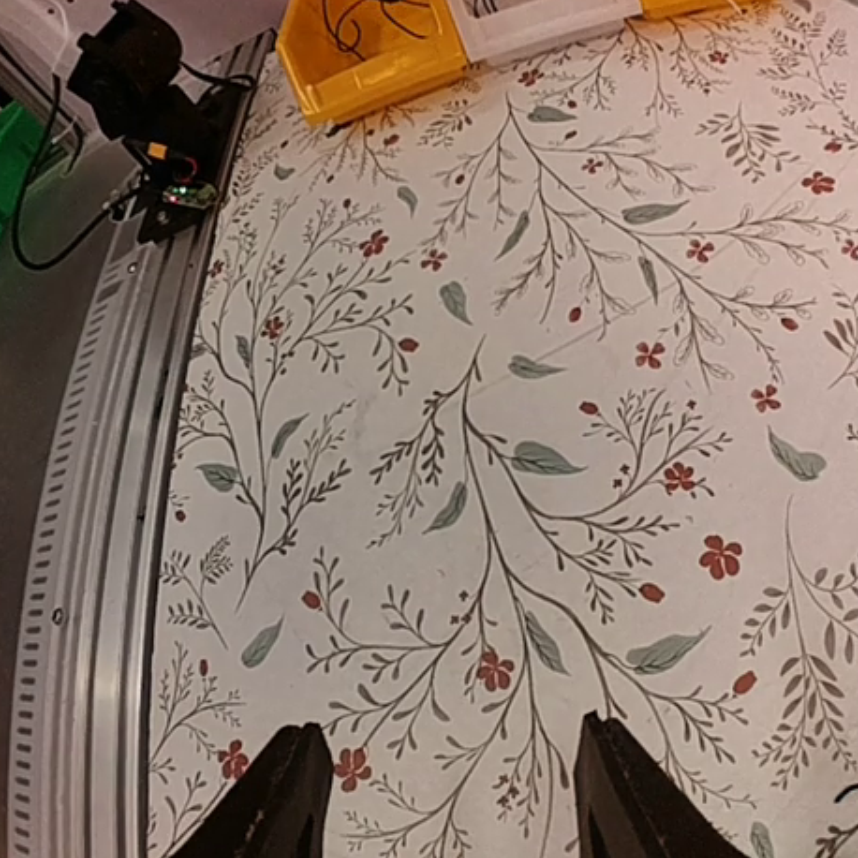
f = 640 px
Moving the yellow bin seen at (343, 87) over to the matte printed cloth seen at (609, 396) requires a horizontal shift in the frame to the right.
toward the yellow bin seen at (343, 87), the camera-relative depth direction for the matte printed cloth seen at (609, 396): farther
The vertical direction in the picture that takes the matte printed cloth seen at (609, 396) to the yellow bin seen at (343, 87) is up.
